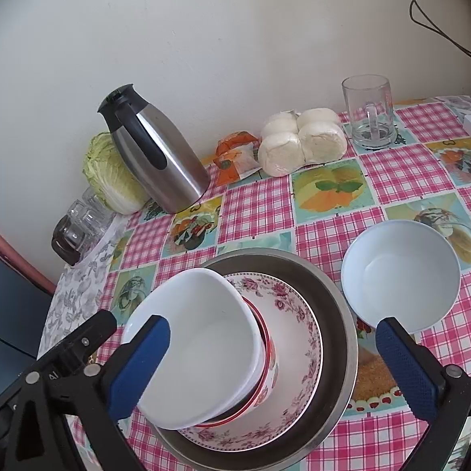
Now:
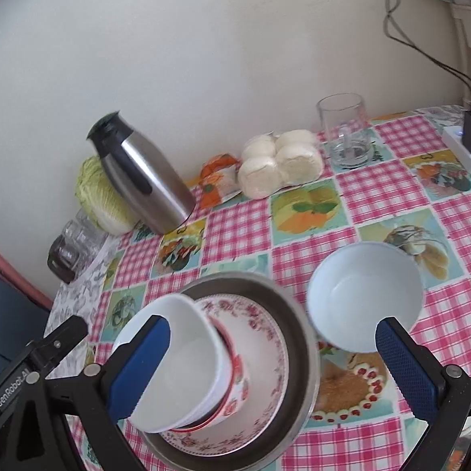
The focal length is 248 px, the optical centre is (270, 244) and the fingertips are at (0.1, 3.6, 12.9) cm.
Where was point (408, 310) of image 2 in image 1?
[444, 293]
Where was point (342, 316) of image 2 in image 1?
[376, 296]
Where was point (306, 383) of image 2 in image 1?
[344, 368]
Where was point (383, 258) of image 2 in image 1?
[417, 238]
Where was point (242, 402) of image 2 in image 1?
[271, 390]
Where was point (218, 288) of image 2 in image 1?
[241, 265]
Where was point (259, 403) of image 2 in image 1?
[289, 391]
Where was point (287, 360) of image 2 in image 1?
[321, 343]
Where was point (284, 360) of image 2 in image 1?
[317, 342]
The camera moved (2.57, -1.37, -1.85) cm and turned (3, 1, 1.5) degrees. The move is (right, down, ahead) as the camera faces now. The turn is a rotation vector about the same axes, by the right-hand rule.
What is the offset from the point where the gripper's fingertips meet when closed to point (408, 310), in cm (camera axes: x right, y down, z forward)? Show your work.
In image 1: (444, 293)
Lens distortion: too large to triangulate
Depth by eye: about 20.2 cm
Right of the camera: about 13.1 cm
Down from the camera: about 6.2 cm
From the fingertips = (right, down, depth) - fingertips = (13.1, 6.2, 20.2) - (0.1, 3.6, 12.9) = (13.0, 2.6, 7.3) cm
If I closed now, would that point be between the fingertips? no
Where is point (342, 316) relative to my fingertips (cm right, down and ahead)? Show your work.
In image 1: (376, 296)
Lens distortion: too large to triangulate
Depth by eye: about 24.1 cm
Right of the camera: about 7.5 cm
Down from the camera: about 7.4 cm
From the fingertips = (right, down, depth) - fingertips = (7.5, 7.4, 24.1) - (0.1, 3.6, 12.9) = (7.4, 3.8, 11.2) cm
If I closed now, would that point be between the fingertips? no
